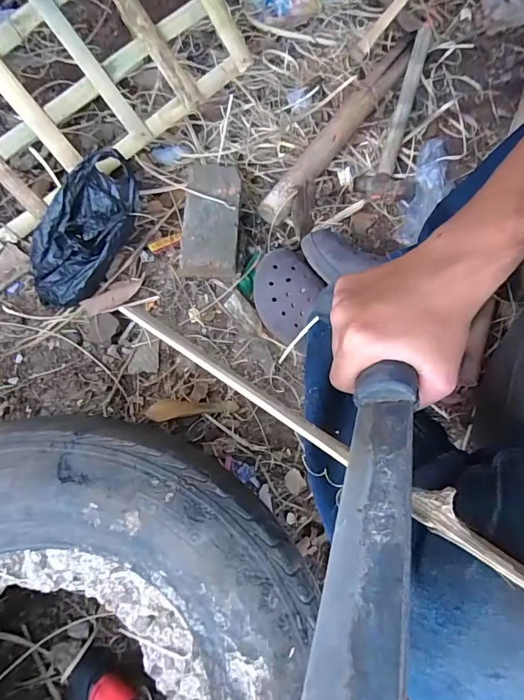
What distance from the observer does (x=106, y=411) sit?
0.63 metres

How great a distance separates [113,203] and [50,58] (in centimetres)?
36.8

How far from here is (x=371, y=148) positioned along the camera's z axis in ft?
2.52

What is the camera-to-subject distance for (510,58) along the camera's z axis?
818 mm

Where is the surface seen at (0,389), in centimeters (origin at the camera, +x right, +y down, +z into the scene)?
(-38.8, 5.9, 64.4)

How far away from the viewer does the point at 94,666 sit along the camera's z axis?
1.756 feet

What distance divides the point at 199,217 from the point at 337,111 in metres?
0.34

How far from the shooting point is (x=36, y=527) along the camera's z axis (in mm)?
409

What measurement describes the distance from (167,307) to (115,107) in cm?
30.6

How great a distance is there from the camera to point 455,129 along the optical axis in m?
0.78

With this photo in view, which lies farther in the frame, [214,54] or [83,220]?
[214,54]

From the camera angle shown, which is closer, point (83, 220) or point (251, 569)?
point (251, 569)

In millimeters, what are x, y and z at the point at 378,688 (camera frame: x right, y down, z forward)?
(44, 129, 166)

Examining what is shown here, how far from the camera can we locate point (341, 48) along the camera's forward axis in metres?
0.78

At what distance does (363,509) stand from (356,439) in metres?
0.04

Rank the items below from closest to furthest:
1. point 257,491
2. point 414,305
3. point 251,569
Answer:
point 414,305
point 251,569
point 257,491

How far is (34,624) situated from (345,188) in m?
0.78

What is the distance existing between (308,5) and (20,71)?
54.4 cm

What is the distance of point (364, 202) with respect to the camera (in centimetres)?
72.7

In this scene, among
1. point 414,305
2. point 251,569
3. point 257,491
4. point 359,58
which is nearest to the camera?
point 414,305

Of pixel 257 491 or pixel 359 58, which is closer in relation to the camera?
pixel 257 491

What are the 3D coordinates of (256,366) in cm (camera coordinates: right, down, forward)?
(-0.8, 2.5, 65.9)

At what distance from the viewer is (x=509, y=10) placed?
827 mm
